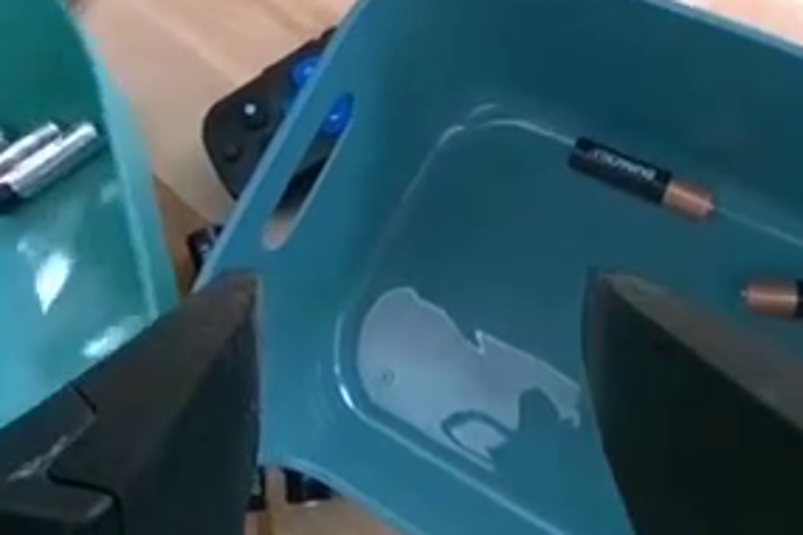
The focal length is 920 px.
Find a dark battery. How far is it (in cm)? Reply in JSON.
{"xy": [635, 175], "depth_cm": 27.7}
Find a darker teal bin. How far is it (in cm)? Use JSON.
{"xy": [505, 52], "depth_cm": 27.0}
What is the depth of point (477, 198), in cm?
29.3
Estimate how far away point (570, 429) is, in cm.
26.7
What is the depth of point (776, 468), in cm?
6.8
